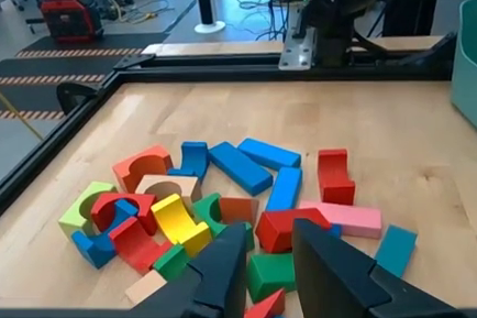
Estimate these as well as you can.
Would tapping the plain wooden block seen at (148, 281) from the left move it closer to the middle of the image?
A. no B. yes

B

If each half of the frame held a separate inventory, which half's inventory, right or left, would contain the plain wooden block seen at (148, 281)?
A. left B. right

A

